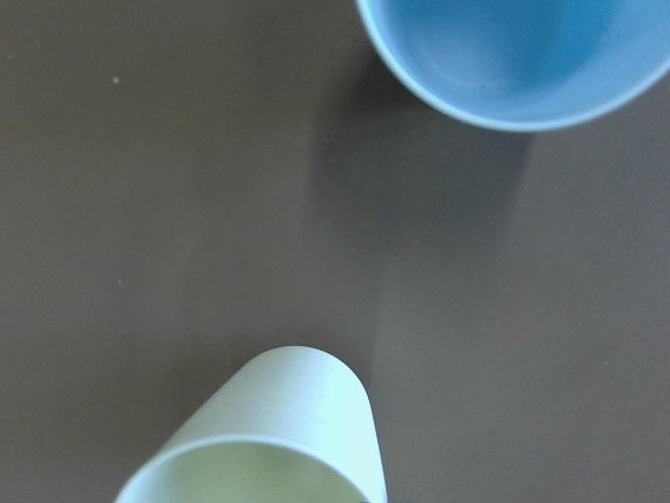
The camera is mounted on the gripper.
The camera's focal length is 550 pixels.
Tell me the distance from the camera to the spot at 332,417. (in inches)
Looks like 6.4 inches.
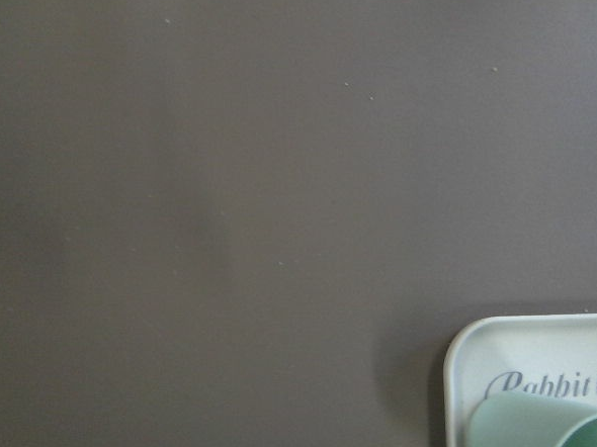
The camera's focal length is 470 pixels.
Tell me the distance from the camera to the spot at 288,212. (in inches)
Looks like 10.7 inches.
